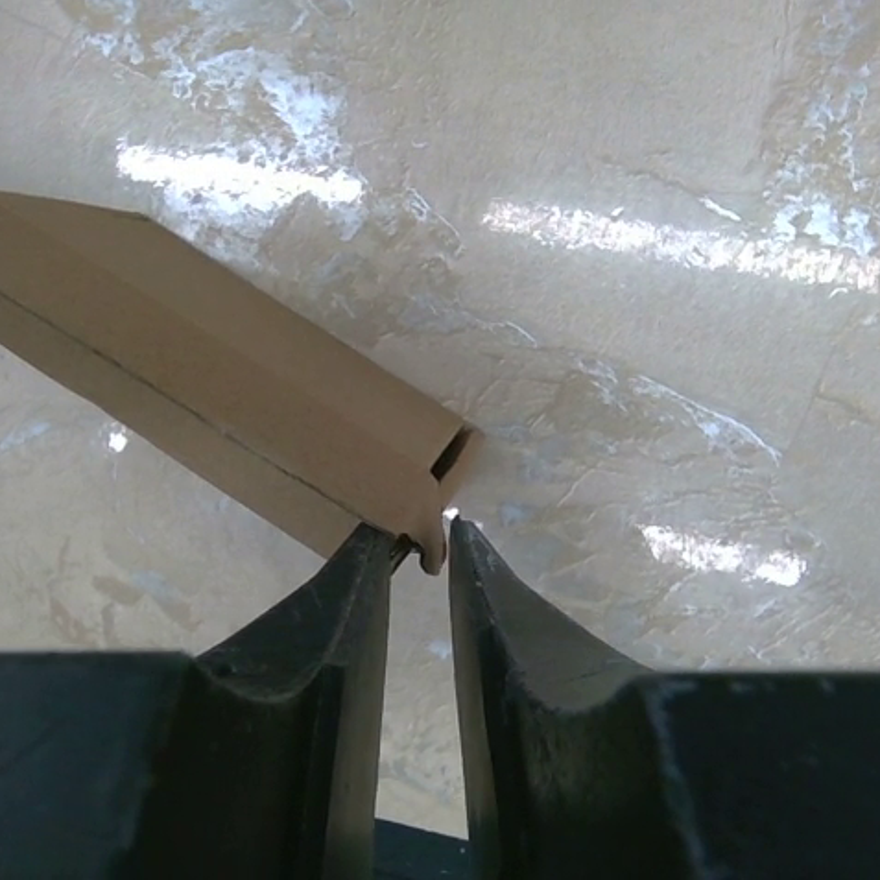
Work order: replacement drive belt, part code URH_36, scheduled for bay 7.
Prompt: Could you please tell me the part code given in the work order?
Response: URH_36

Prompt: What's the distance to the box seen at x=170, y=345 from the camera position (inches)? Return JSON.
Response: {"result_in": 5.9}

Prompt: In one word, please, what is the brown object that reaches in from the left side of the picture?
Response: Box

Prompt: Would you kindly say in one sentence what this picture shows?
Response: It shows a gripper's two dark fingers at the end of a brown cardboard box on a shiny, mottled beige surface.

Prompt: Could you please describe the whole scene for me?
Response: A brown cardboard box with a flap at its near end extends in from the left over a glossy, mottled beige surface. Two dark gripper fingers reach up from the bottom of the picture, with their tips close to the end of the box. Several bright reflections of light shine on the surface.

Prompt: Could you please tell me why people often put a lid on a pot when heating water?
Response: A lid keeps heat and steam in, so the water boils sooner and less energy is used.

